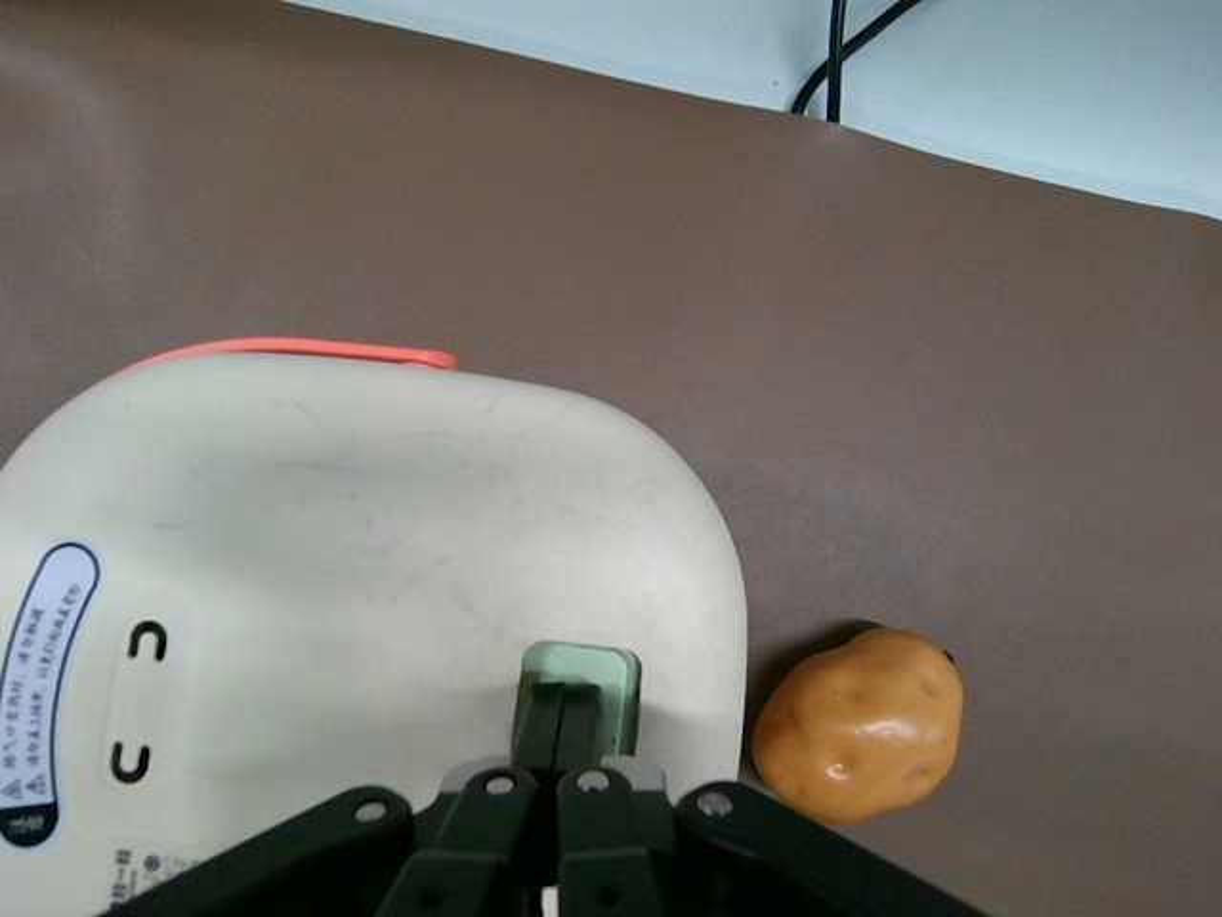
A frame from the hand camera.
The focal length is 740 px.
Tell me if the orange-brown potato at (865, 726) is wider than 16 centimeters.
No.
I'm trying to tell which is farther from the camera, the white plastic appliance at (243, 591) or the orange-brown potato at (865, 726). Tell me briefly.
the orange-brown potato
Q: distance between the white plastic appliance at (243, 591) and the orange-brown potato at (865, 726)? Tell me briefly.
Approximately 23 centimeters.
